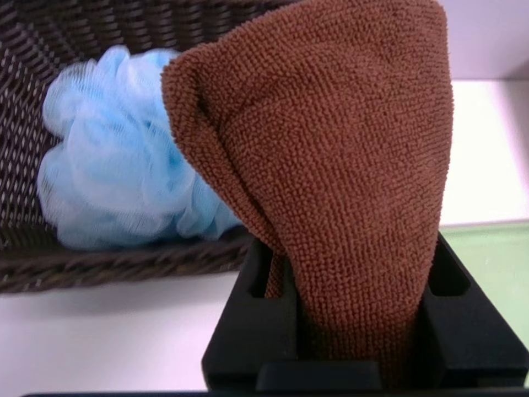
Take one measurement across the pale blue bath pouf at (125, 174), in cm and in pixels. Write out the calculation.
Actual size ≈ 10.7 cm
Edge pixels: (83, 62), (151, 242)
Apparent size = sqrt((151 - 83)^2 + (242 - 62)^2) = 192 px
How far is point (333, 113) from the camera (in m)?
0.069
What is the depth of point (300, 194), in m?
0.071
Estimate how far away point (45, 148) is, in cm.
28.0
